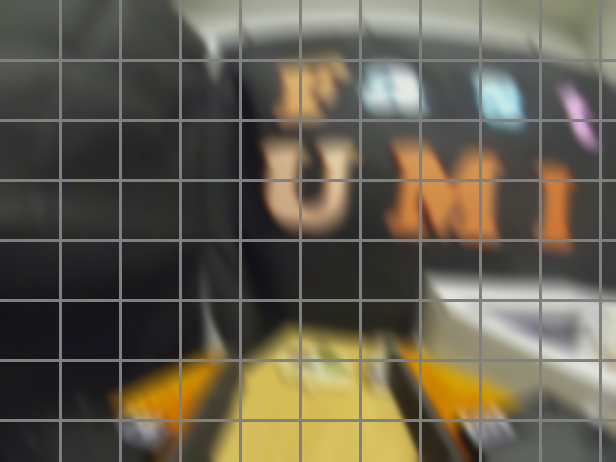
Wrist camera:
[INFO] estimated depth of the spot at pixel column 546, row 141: 73 centimetres
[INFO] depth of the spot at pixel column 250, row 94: 103 centimetres
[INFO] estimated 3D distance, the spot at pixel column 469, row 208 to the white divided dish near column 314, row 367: 68 centimetres
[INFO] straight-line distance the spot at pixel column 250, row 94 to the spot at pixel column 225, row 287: 87 centimetres
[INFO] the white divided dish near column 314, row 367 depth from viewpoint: 60 centimetres
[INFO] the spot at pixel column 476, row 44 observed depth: 81 centimetres
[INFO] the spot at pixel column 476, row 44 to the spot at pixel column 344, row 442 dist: 149 centimetres
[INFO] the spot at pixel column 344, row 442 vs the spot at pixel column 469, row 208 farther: the spot at pixel column 469, row 208
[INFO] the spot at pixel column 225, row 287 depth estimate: 107 centimetres
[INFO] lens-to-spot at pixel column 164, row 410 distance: 8 centimetres
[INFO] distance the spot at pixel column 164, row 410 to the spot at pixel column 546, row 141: 120 centimetres
